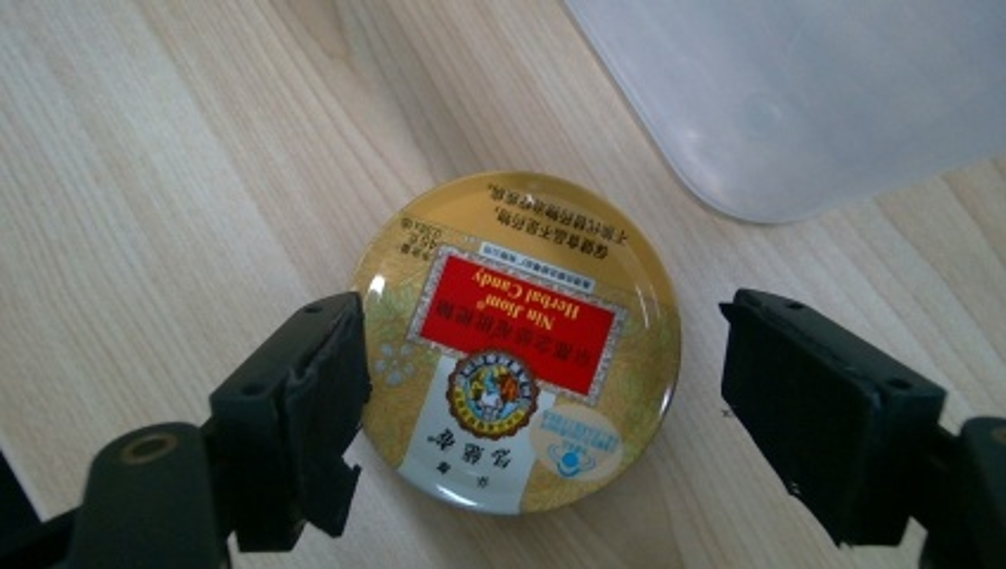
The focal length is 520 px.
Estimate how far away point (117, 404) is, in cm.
12.5
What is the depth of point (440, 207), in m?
0.105
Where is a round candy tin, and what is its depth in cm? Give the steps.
Position in the image: (511, 283)
Edge pixels: (508, 175), (530, 511)
Apparent size = √((530 − 508)² + (511 − 175)²) = 337 px
True size ≈ 6.7 cm
Distance from the camera = focal length × true size / apparent size = 520 × 6.7 / 337 = 10.3 cm
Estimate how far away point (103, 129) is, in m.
0.131
